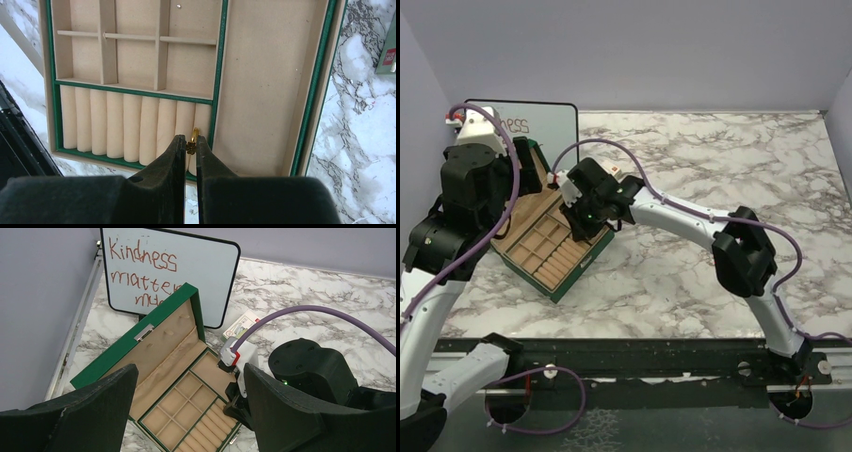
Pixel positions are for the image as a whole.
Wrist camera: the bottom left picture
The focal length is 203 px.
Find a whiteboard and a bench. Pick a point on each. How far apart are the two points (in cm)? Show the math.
Whiteboard: pixel (195, 270), depth ≈ 44.8 cm
Bench: pixel (303, 288), depth ≈ 64.2 cm
Gap across the image ≈ 34.1 cm
Depth gap = 64.2 − 44.8 = 19.4 cm
Distance = √(gap across the image² + depth gap²) = √(34.1² + 19.4²) = 39.2 cm
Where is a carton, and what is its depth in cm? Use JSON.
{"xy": [239, 324], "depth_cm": 52.7}
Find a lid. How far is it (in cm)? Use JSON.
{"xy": [135, 339], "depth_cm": 28.4}
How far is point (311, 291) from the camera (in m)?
0.641
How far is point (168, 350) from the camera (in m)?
0.396
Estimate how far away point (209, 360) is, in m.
0.473
